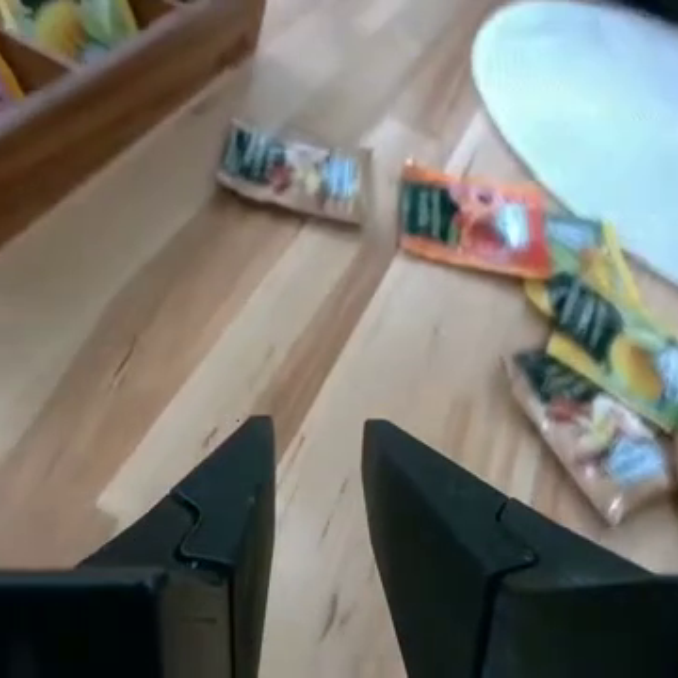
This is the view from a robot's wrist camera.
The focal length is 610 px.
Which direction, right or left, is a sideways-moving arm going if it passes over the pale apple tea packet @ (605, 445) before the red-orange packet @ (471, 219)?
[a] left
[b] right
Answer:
a
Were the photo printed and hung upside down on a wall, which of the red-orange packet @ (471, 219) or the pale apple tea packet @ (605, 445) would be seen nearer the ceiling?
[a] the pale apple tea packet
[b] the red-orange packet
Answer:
a
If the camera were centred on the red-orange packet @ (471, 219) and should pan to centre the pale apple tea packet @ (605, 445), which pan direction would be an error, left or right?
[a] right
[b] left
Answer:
b
